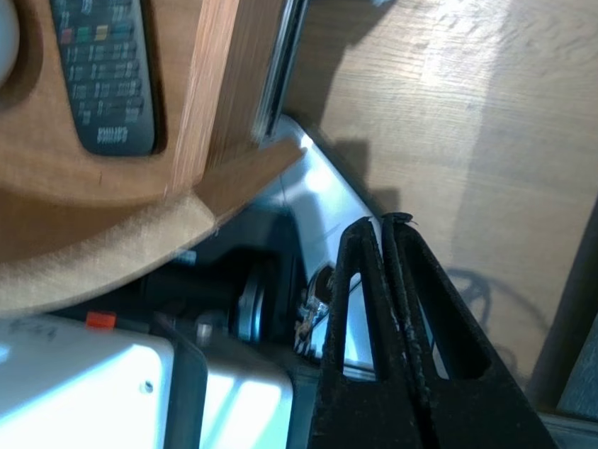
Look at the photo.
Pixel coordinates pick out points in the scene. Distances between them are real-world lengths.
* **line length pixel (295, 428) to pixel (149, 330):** 117 mm
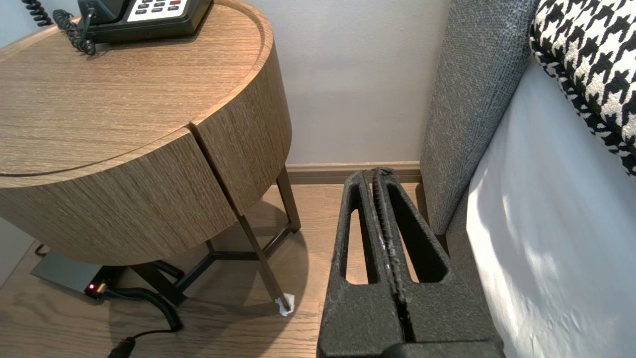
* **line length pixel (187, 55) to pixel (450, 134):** 376 mm
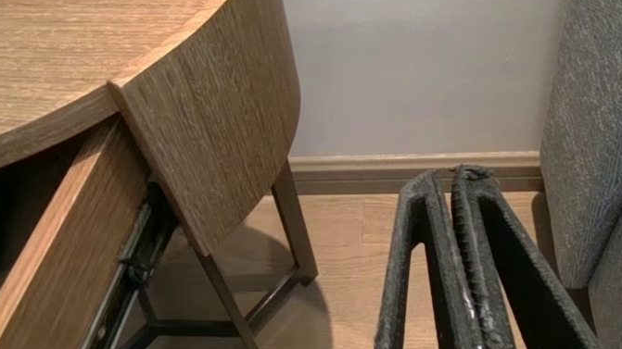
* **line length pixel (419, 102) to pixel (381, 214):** 291 mm
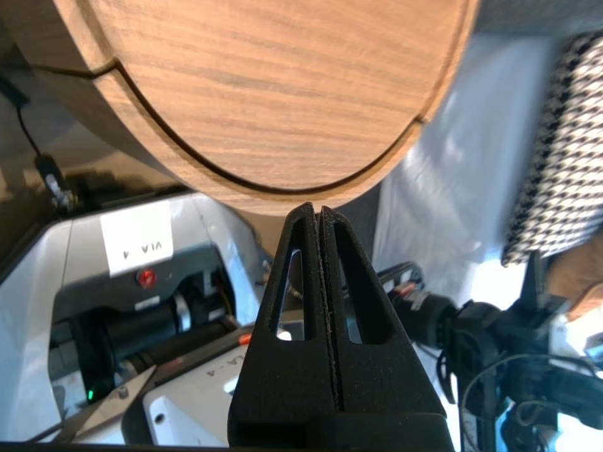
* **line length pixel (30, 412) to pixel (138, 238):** 305 mm
